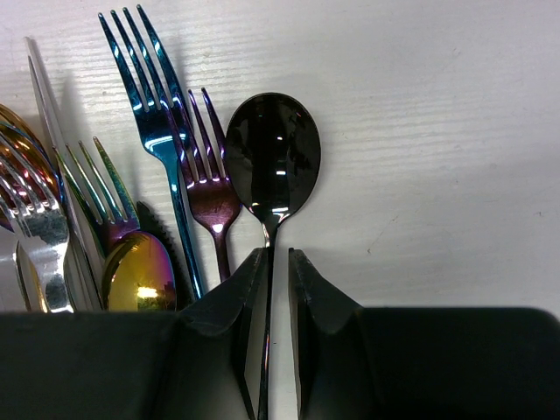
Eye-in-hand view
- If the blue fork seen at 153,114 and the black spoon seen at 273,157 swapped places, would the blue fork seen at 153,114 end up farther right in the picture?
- Yes
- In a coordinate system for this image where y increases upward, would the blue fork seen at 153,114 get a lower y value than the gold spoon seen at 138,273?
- No
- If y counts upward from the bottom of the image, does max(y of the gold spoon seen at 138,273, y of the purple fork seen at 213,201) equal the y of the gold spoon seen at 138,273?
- No
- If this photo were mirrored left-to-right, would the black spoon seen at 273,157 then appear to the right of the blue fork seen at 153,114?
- No
